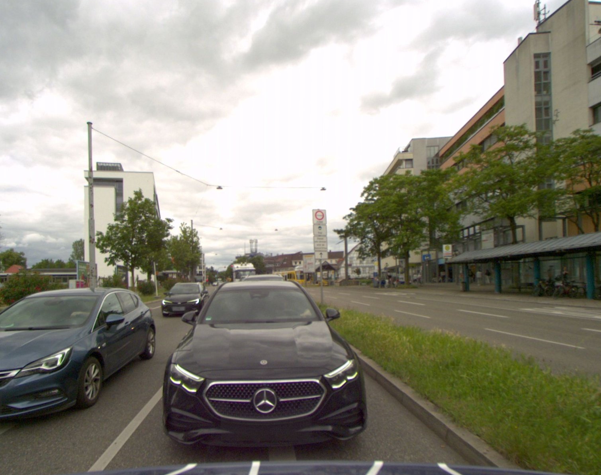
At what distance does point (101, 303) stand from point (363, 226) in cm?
4078

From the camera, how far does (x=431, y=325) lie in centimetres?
1269

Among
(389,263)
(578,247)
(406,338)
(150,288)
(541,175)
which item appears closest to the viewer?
(406,338)

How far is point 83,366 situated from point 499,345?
9.02 metres

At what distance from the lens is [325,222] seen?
14862mm

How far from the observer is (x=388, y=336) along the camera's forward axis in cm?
786

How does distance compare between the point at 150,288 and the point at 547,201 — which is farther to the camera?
the point at 150,288

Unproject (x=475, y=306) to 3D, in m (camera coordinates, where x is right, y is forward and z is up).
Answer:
(9.29, 20.68, -3.87)

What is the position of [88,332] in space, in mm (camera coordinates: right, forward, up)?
(-2837, 4394, -1259)

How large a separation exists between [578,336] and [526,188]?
83.7 feet

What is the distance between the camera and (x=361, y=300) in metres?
24.0

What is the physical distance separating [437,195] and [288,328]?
3714cm

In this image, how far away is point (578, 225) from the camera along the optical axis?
3374 cm

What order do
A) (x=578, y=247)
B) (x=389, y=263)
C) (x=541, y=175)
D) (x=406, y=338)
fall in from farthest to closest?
(x=389, y=263)
(x=541, y=175)
(x=578, y=247)
(x=406, y=338)

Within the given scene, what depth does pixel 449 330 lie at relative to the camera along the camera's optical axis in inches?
451

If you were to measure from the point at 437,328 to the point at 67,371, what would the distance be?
10848 mm

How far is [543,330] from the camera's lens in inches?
481

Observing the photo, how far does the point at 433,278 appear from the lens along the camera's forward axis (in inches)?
2208

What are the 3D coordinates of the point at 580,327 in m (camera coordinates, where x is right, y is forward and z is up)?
(9.04, 12.88, -3.06)

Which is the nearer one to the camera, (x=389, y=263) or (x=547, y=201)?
(x=547, y=201)

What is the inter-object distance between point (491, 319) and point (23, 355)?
15395mm

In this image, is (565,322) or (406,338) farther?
(565,322)

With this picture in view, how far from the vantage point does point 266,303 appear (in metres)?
4.79
